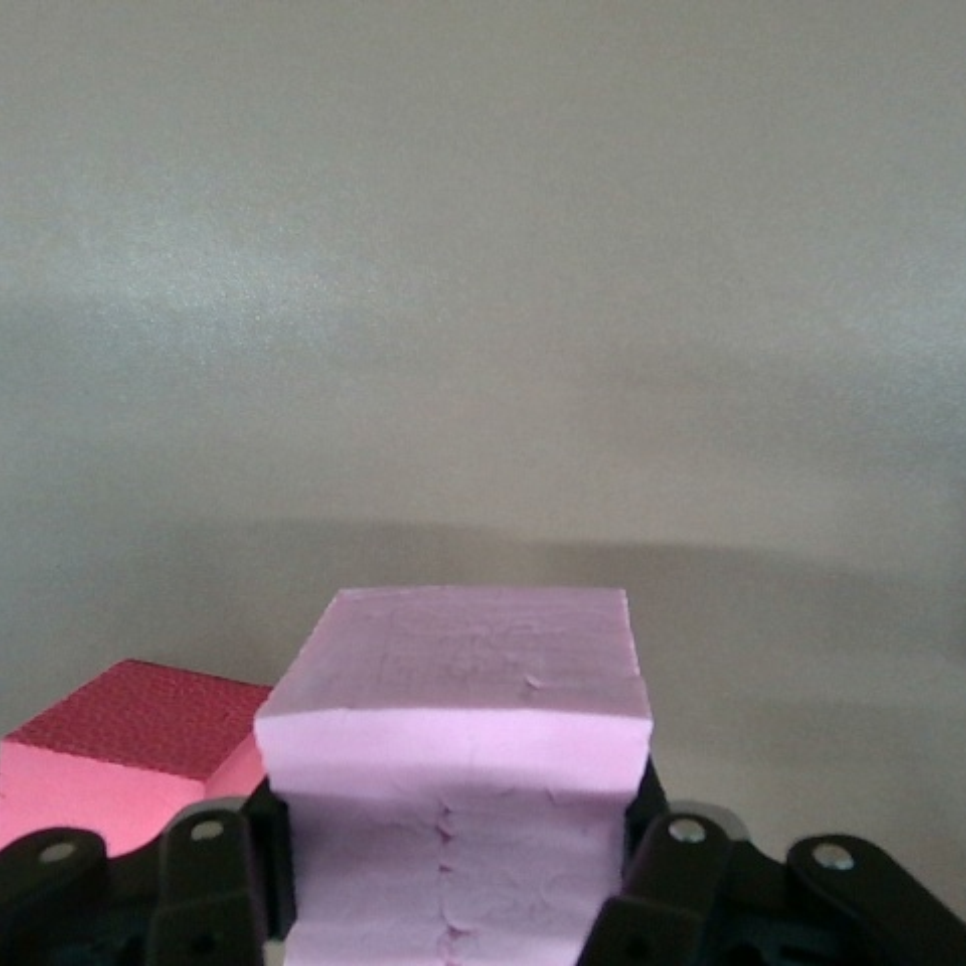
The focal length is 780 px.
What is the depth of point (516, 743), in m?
0.122
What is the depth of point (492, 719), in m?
0.121
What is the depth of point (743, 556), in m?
0.246
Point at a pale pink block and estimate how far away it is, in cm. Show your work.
Location: (461, 729)
Opposite edges: (272, 776), (638, 776)
Span in pixels = 638 - 272 = 366 px
Actual span ≈ 5.9 cm
Distance = focal length * actual span / span in pixels = 780 * 5.9 / 366 = 12.6 cm
